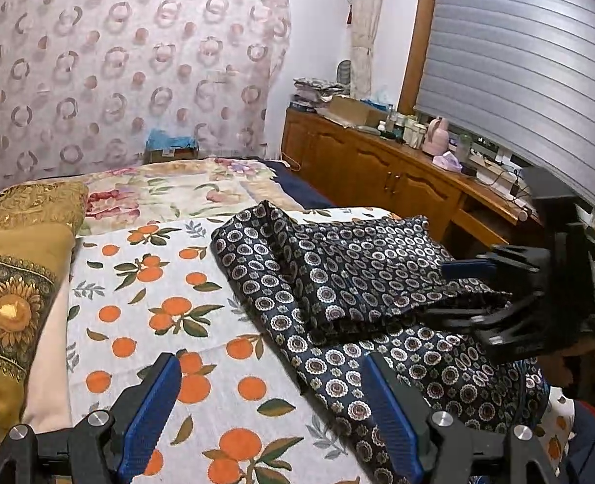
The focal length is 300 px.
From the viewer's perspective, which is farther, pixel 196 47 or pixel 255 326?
pixel 196 47

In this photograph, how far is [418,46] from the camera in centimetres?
153.2

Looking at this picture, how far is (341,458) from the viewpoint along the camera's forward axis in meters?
0.164

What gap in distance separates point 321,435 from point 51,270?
235 millimetres

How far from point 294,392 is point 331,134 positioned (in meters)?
1.800

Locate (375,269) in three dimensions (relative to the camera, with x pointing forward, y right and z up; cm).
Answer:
(32.8, 8.7, -2.9)

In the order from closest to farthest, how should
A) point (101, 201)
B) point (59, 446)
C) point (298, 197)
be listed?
point (59, 446) → point (101, 201) → point (298, 197)

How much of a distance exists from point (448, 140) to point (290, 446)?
66.86 inches

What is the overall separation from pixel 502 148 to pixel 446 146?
13.57 inches

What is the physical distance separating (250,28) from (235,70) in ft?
1.067

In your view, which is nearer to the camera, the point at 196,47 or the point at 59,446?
the point at 59,446

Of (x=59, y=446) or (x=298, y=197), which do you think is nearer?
(x=59, y=446)

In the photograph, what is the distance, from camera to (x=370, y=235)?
38.9 cm

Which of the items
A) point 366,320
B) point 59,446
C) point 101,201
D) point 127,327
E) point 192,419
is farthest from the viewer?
point 101,201

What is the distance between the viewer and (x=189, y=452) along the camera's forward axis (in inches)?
5.66

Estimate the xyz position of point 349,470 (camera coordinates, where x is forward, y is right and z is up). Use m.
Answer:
(0.157, 0.039, -0.149)

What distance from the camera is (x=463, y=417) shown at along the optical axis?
0.630ft

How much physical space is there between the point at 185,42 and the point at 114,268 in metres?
1.828

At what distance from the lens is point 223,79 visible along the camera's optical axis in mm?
1733

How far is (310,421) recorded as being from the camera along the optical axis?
0.606 feet

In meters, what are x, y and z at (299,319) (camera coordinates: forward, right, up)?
(0.243, 0.002, -0.063)

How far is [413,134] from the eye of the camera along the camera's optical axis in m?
1.613

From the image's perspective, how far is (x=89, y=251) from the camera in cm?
27.1
